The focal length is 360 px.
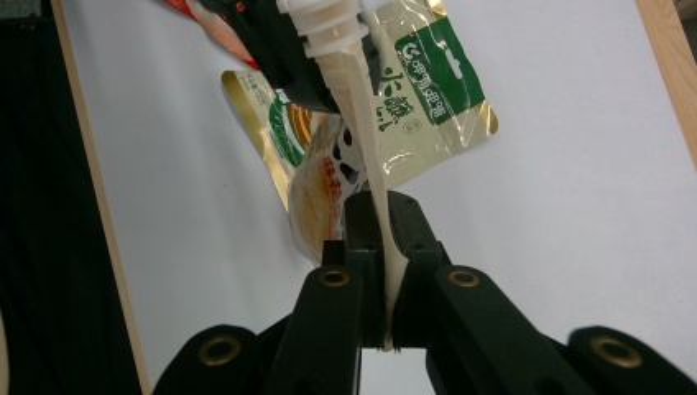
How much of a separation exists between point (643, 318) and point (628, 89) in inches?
8.28

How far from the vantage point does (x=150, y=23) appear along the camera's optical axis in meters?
0.246

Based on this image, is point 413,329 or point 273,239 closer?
point 413,329

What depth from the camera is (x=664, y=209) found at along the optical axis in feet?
1.076

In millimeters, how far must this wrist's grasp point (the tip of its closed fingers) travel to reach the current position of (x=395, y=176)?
160

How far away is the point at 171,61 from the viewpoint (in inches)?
9.68

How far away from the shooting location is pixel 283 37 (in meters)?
0.095

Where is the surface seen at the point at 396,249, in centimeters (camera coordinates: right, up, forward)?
(1.1, -1.2, 8.1)

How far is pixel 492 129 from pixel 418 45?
0.289 ft

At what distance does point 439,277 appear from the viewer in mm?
70

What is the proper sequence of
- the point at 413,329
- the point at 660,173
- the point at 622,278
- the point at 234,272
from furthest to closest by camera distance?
the point at 660,173, the point at 622,278, the point at 234,272, the point at 413,329

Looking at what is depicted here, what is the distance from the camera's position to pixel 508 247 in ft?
0.938

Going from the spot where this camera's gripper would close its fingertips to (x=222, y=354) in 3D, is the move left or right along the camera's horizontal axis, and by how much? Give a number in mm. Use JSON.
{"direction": "left", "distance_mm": 28}

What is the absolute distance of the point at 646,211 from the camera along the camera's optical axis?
0.323 m

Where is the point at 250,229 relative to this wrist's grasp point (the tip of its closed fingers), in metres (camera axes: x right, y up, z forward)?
(-0.075, -0.016, 0.130)

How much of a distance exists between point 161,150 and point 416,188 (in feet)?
0.598

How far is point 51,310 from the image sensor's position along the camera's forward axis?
263 mm

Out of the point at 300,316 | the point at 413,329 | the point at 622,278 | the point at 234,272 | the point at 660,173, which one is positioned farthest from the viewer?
the point at 660,173

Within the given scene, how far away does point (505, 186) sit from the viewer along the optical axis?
0.293 m

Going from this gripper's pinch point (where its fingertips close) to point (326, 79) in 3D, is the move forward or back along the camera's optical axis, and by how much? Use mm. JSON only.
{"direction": "back", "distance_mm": 30}

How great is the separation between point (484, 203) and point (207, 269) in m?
0.212

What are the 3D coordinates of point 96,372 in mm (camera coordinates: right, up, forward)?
(-187, -130, 263)

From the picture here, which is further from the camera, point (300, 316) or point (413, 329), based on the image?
point (413, 329)

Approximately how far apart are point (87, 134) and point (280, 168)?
4.90 inches

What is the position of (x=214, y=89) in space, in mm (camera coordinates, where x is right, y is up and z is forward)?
(-94, 75, 250)

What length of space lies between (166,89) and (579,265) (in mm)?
349
